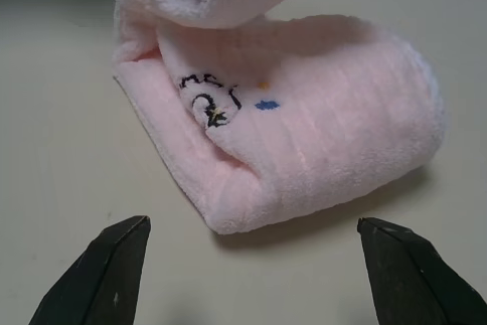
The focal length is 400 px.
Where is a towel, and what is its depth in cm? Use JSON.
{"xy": [295, 132], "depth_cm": 18.9}
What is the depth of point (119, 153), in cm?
20.3
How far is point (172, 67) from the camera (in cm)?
22.2
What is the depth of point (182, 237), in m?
0.178
